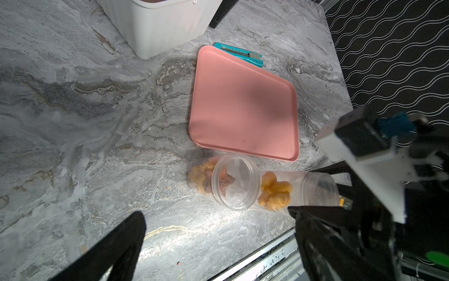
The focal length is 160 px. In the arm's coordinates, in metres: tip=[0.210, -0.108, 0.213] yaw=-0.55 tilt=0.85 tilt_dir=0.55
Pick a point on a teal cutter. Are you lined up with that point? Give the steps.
Teal cutter: pixel (239, 52)
Where the gripper would land if lowered vertically: (166, 194)
Offset right in the image: about 0.147 m
Offset up in the image: about 0.315 m
Image right, in the arm's axes = (cos(yaw), sin(yaw)) = (cos(-0.55), sin(-0.55)) = (0.853, -0.523)
Image up, in the arm's axes = (-sin(yaw), cos(yaw)) = (0.523, 0.853)
Move = offset right * image right + offset up * image up = 0.147 * (0.853, -0.523) + 0.315 * (0.523, 0.853) = (0.290, 0.192) m
Target = tip + move = (0.210, -0.108) + (0.290, 0.192) = (0.500, 0.084) m
Distance to move = sqrt(0.290^2 + 0.192^2) = 0.348 m
Lined up (within 0.02 m)? 0.348 >= 0.02, so no
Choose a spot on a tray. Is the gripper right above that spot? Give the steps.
Tray: pixel (243, 104)
Where the gripper would land if lowered vertically: (166, 194)
Offset right in the image: about 0.159 m
Offset up in the image: about 0.186 m
Image right, in the arm's axes = (cos(yaw), sin(yaw)) = (cos(-0.55), sin(-0.55)) = (0.853, -0.523)
Image up, in the arm's axes = (-sin(yaw), cos(yaw)) = (0.523, 0.853)
Move = offset right * image right + offset up * image up = 0.159 * (0.853, -0.523) + 0.186 * (0.523, 0.853) = (0.233, 0.076) m
Target = tip + move = (0.210, -0.108) + (0.233, 0.076) = (0.443, -0.032) m
Distance to move = sqrt(0.233^2 + 0.076^2) = 0.245 m
Lined up (within 0.02 m)? 0.245 >= 0.02, so no
